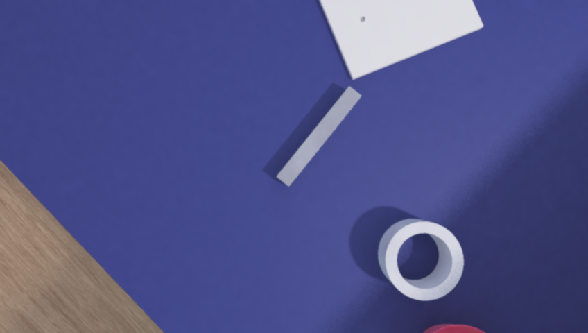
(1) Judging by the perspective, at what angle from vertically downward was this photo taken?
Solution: About 3 degrees
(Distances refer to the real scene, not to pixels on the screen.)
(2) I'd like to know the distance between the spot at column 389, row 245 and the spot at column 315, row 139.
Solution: About 0.181 m
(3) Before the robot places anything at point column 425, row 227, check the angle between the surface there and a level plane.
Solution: About 0 degrees
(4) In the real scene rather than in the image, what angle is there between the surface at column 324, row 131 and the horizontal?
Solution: About 0 degrees
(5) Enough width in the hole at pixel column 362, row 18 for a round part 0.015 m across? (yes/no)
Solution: No
